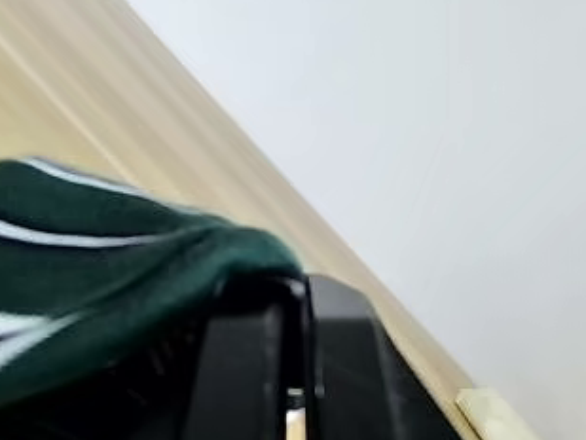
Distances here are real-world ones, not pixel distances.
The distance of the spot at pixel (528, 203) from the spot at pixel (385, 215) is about 15cm.
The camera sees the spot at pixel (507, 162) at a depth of 62cm.
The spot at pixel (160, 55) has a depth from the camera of 58cm.
